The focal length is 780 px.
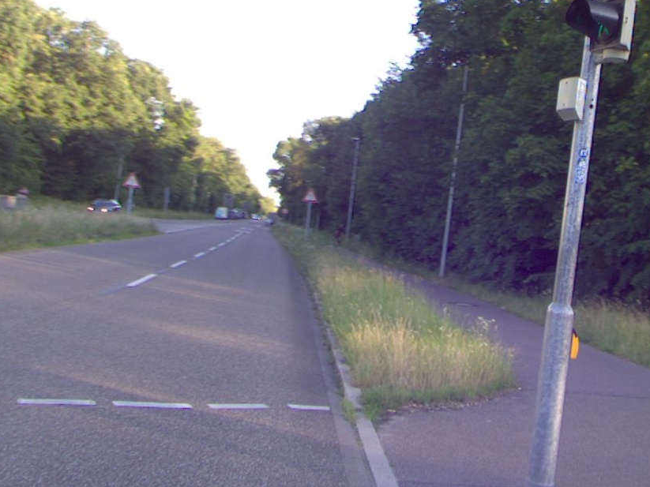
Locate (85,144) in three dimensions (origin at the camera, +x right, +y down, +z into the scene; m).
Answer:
(-23.76, -9.59, 80.91)

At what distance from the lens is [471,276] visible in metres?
26.4

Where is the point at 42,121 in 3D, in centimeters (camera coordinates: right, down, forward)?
(-2652, -1118, 7654)

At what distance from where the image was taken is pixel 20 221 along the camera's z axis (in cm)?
2068

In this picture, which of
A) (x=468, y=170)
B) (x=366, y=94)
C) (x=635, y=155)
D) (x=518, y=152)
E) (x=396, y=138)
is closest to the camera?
(x=635, y=155)

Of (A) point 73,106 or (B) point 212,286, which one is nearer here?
(B) point 212,286

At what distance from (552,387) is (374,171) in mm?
35491

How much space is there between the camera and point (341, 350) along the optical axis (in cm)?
876

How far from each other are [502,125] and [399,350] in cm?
1461

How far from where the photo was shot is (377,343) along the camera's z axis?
29.1ft

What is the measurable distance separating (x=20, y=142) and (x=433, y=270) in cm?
5241

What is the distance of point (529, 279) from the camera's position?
24060 millimetres

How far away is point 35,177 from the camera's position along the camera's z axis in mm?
75050

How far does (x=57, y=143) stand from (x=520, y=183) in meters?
67.3

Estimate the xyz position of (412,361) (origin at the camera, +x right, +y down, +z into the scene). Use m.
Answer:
(0.95, 1.21, 8.23)

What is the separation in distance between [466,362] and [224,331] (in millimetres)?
3799

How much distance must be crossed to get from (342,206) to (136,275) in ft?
168

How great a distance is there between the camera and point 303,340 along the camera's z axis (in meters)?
10.8

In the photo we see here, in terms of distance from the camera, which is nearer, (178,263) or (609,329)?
(609,329)

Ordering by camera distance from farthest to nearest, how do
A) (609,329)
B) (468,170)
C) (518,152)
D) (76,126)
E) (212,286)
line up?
(76,126) > (468,170) > (518,152) > (212,286) > (609,329)

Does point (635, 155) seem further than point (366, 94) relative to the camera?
No

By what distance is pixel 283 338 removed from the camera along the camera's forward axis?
10.7 meters

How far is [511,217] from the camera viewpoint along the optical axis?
70.0ft
